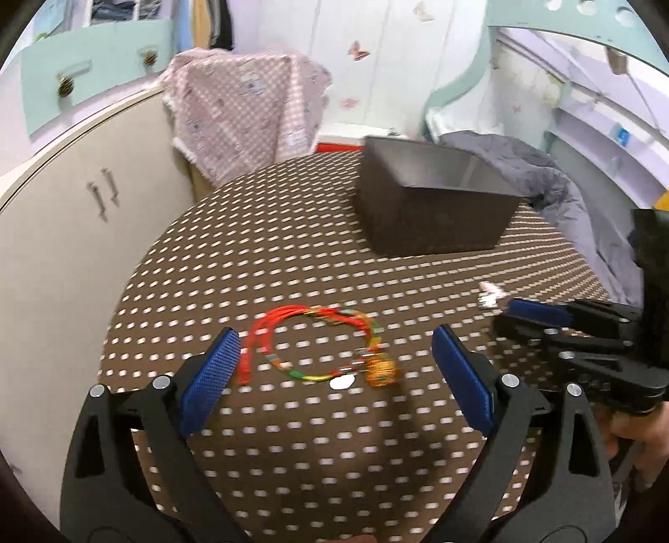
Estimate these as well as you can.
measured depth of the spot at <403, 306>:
17.0 cm.
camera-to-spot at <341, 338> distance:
14.8 cm.
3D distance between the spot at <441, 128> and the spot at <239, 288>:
153.6 cm.
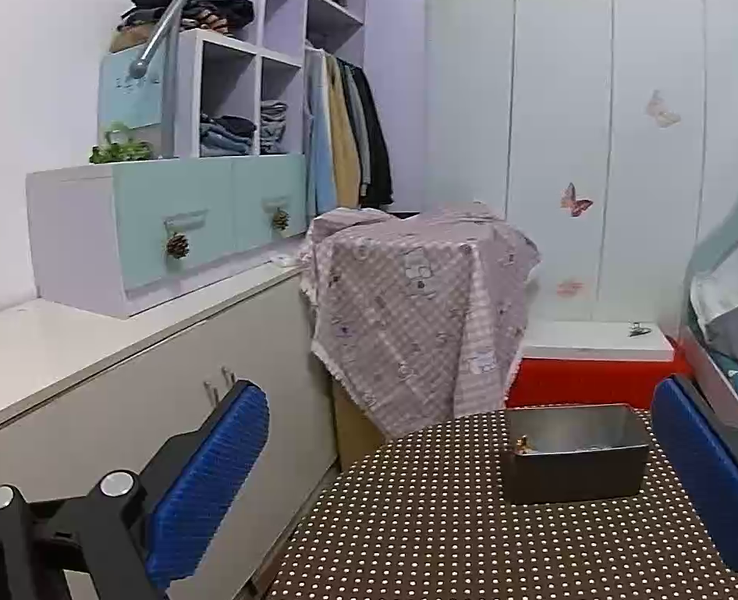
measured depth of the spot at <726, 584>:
27.4 cm.
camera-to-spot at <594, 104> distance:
155.4 cm.
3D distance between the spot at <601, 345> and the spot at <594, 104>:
90.6 cm.
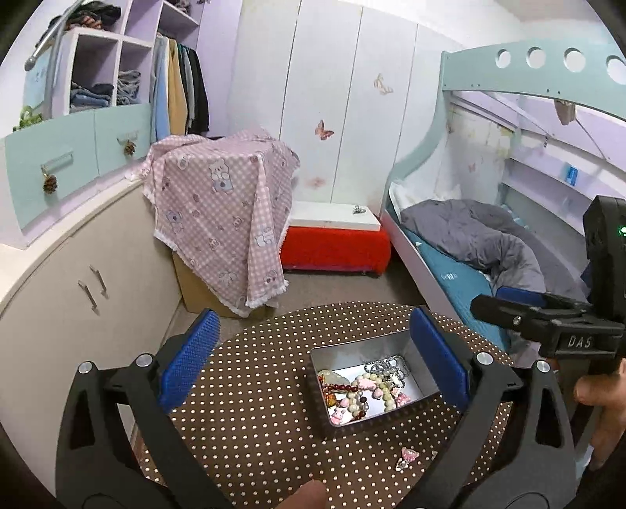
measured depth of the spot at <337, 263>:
148.7 cm.
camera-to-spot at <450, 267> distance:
101.8 cm.
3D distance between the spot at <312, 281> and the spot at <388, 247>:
51.4 cm.
